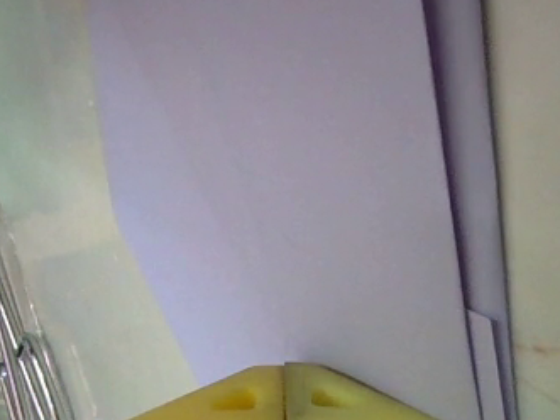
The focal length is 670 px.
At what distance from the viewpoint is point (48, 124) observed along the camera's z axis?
0.176 metres

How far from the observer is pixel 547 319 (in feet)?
0.206

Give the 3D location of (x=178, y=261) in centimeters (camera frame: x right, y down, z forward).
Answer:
(-1.9, 1.0, 12.7)

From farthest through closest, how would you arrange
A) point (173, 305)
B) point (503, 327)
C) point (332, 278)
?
point (173, 305) → point (332, 278) → point (503, 327)

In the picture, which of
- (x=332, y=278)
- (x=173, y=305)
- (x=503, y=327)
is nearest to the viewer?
(x=503, y=327)

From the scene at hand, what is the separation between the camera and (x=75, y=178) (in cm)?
16.7

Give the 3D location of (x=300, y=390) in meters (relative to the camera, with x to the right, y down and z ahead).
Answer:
(0.002, 0.022, 0.083)

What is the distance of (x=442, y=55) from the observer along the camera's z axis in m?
0.064

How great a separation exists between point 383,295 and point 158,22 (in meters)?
0.060

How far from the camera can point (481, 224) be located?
6.6cm

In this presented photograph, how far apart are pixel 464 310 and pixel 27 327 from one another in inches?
8.59

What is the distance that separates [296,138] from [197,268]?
43 mm

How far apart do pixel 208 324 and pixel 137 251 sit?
0.030 metres

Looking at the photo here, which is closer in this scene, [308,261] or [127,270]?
[308,261]

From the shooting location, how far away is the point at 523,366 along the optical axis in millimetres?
67

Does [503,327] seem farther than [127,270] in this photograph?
No

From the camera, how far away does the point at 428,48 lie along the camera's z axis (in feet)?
0.214

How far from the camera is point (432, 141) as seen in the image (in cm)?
6.8

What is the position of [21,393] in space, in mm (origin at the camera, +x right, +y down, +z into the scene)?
(-108, 77, 283)

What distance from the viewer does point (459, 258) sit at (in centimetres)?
7.0

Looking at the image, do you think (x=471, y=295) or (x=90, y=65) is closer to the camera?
(x=471, y=295)

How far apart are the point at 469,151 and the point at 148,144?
0.074 metres
